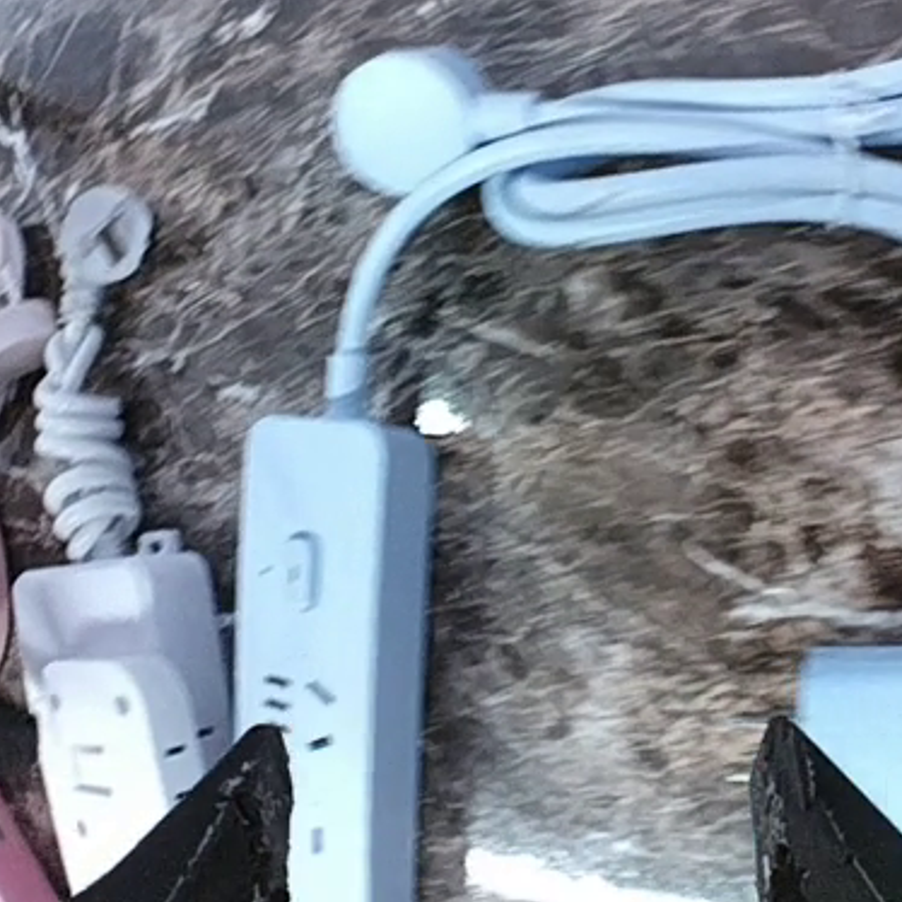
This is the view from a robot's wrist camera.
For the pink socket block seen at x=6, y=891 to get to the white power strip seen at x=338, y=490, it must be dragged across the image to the right.
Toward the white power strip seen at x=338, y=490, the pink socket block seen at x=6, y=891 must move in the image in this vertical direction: up.
